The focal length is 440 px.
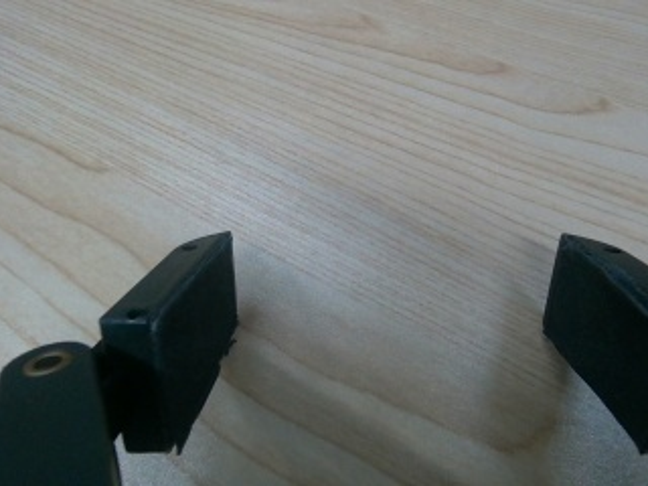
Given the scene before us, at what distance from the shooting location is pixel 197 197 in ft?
0.405

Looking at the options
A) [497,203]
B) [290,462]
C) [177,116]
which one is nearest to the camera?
[290,462]

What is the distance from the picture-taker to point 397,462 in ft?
0.294

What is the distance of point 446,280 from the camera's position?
108mm

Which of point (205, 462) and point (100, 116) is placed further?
point (100, 116)

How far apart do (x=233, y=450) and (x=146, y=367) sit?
3.7cm

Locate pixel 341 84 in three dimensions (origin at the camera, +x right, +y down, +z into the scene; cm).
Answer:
(0.6, -5.1, 14.1)

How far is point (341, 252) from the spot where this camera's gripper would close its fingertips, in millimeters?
11

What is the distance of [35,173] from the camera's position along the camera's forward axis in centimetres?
13.1

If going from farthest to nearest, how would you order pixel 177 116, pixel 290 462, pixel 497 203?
1. pixel 177 116
2. pixel 497 203
3. pixel 290 462

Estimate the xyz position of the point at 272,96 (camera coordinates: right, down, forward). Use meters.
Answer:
(-0.016, -0.047, 0.140)

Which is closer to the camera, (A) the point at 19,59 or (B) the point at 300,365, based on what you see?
(B) the point at 300,365

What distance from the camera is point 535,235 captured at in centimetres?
11.2

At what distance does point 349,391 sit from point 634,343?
5.6 centimetres

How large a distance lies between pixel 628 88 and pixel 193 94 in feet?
0.456

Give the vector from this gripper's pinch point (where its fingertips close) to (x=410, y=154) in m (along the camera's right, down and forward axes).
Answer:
(0.010, -0.032, 0.015)

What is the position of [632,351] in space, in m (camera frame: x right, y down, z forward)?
(0.047, 0.016, 0.064)

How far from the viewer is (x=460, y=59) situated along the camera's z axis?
0.473 feet

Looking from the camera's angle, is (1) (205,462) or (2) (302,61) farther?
(2) (302,61)

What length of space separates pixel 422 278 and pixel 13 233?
109 millimetres

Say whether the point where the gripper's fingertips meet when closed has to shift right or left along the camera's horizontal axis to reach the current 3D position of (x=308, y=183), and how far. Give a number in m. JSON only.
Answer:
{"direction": "left", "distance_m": 0.019}

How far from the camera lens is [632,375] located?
6.4 centimetres

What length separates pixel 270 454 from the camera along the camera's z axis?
9.2 centimetres

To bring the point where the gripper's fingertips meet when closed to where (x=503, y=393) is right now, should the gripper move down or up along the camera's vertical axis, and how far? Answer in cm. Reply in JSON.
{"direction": "down", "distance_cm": 2.7}

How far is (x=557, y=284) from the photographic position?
0.083m

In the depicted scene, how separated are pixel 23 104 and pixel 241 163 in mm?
77

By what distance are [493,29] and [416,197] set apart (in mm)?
78
